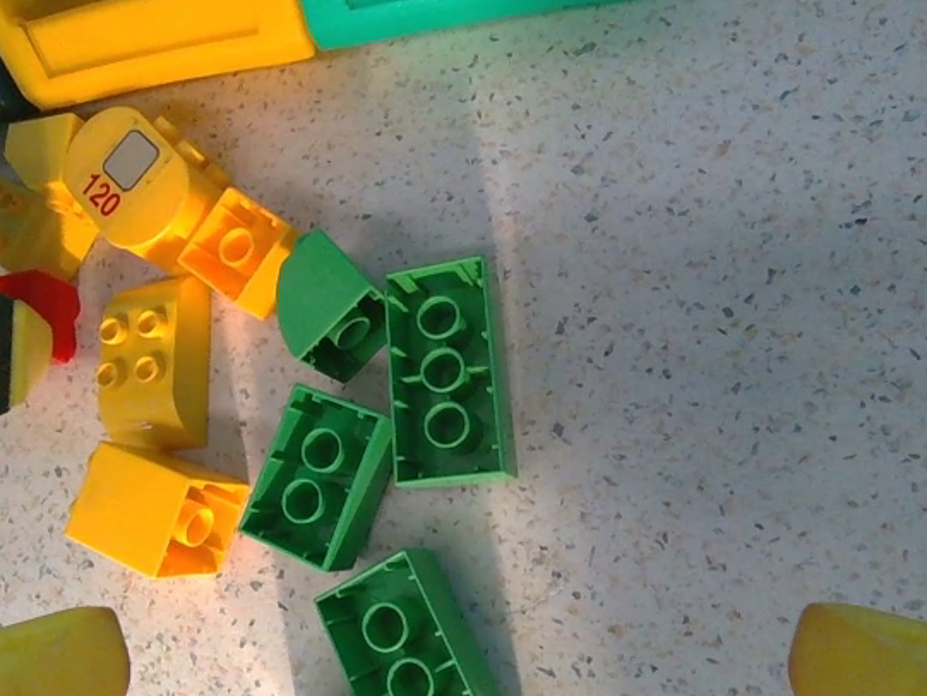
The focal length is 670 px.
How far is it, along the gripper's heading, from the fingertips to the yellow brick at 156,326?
142 millimeters.
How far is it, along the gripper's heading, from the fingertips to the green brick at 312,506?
100 millimeters.
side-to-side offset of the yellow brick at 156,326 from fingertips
99 millimeters left.
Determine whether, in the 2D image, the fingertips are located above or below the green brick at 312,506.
Below.
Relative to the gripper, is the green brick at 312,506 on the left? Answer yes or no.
Yes.
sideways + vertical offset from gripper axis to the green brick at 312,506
43 millimeters left, then 50 millimeters down.
